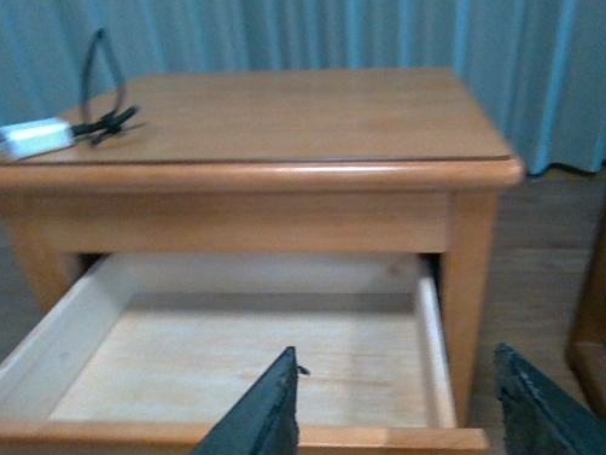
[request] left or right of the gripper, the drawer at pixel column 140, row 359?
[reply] left
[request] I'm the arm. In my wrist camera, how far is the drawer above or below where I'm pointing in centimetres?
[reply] 26 down
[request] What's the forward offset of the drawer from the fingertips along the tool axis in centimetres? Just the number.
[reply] 28
